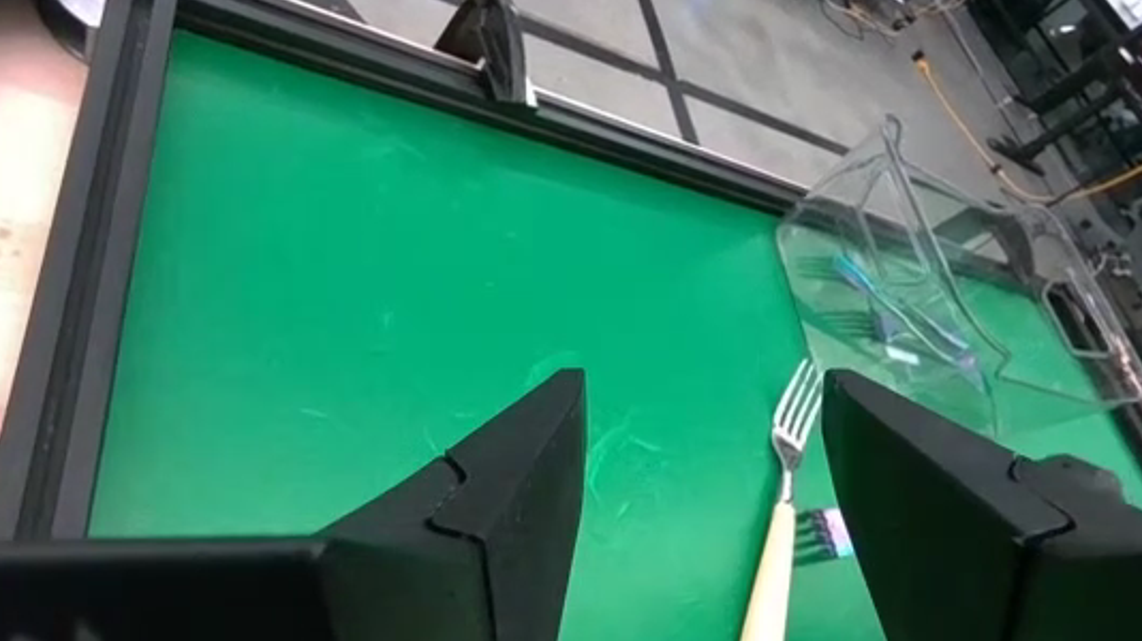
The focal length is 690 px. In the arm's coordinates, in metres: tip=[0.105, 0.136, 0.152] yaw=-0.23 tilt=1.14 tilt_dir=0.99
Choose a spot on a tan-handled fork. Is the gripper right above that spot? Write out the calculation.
Tan-handled fork: at (798, 404)
Spot straight below the gripper: (362, 602)
Offset right in the picture ~ 0.214 m
Offset up in the picture ~ 0.135 m
Picture right, in the arm's axes = (cos(yaw), sin(yaw)) = (cos(-0.23), sin(-0.23)) = (0.974, -0.228)
Picture up, in the arm's axes = (-sin(yaw), cos(yaw)) = (0.228, 0.974)
Move = offset right * picture right + offset up * picture up = 0.214 * (0.974, -0.228) + 0.135 * (0.228, 0.974) = (0.239, 0.083) m
Target = tip + move = (0.105, 0.136) + (0.239, 0.083) = (0.344, 0.219) m
Length of the move = sqrt(0.239**2 + 0.083**2) = 0.253 m
Lined up (within 0.02 m)? 0.253 >= 0.02, so no
